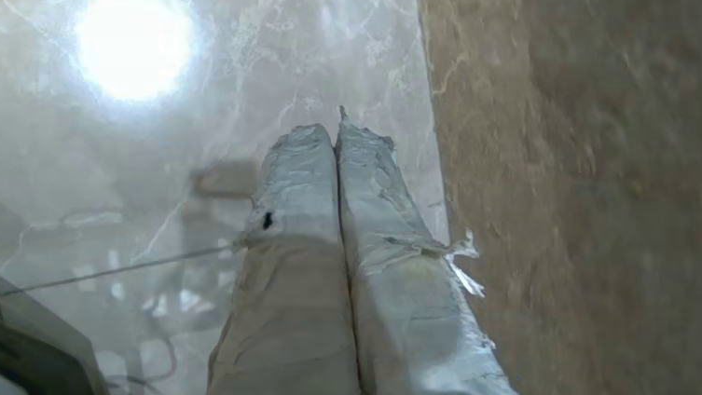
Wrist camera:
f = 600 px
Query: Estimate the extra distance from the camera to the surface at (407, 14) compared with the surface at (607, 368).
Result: 19.0 centimetres.
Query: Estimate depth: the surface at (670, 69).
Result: 42.0 centimetres.
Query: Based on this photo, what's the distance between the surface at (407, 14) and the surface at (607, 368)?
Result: 45.9 centimetres.
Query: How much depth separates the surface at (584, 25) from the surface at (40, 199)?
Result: 16.8 centimetres.
